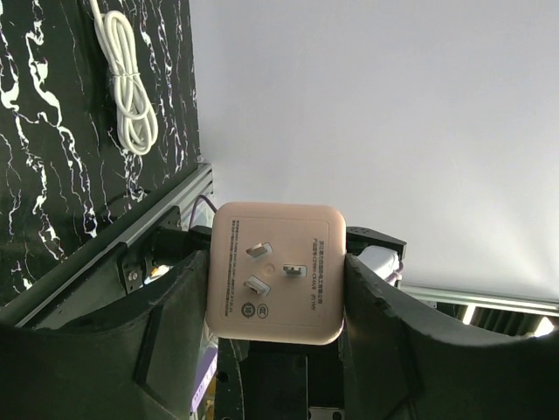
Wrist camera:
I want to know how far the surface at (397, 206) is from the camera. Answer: 81.3 cm.
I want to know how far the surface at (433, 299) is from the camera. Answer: 89.2 cm.
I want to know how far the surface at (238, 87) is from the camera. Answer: 74.5 cm.
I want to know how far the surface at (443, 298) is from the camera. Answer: 88.7 cm.
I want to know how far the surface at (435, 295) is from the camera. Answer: 88.5 cm.
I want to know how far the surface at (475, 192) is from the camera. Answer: 76.7 cm.
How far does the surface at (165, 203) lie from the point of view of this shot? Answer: 62.4 cm.
